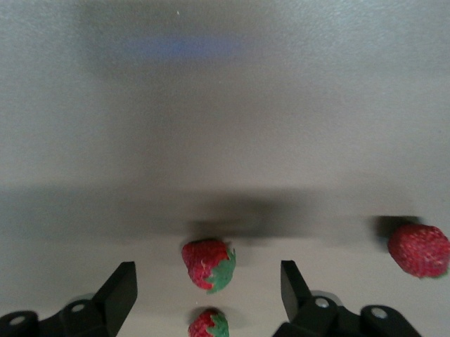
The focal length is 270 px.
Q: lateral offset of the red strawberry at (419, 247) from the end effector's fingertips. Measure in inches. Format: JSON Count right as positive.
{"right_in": 4.8}
